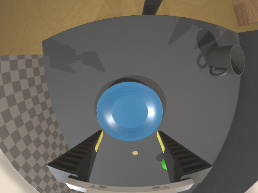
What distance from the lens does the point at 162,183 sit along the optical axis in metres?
0.473

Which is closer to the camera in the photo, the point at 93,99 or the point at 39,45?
the point at 93,99

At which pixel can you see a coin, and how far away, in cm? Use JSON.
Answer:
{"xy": [135, 152], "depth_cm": 38.0}

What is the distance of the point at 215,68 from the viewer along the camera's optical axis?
9.52 inches

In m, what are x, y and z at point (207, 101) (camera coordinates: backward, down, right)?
(-0.312, 0.017, 0.285)

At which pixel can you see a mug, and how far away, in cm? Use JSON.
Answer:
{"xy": [223, 60], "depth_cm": 19.2}

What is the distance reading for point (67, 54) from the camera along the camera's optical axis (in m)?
0.280

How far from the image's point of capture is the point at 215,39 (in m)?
0.245

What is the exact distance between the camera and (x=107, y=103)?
1.025 ft

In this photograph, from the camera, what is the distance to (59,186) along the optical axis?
406 millimetres

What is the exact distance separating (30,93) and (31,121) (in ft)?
0.488

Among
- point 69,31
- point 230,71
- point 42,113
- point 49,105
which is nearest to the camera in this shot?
point 230,71

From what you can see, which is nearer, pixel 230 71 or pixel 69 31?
pixel 230 71

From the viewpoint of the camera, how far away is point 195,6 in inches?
31.96

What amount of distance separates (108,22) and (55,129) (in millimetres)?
677

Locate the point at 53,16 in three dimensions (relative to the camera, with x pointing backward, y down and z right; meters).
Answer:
(-0.887, -1.102, -1.030)

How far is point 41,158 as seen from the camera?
370mm

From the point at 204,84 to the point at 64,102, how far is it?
49.0cm

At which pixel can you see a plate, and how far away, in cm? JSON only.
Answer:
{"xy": [129, 111], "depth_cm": 32.5}

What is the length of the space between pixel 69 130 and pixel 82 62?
27.2 cm
